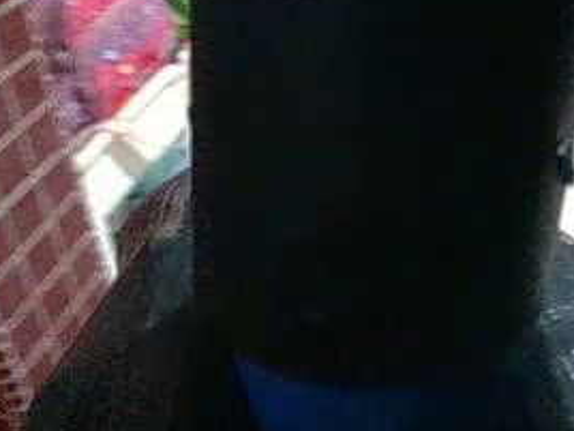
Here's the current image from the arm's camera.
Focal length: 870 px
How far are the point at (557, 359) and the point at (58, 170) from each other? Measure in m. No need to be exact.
0.78 m.

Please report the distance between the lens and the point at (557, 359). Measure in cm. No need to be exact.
6 cm.

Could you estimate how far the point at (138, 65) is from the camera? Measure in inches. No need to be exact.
39 in.

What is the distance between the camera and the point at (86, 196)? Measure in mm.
846 mm.

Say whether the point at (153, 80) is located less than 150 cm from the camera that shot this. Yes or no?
Yes.

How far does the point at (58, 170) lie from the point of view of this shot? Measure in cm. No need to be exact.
80 cm.

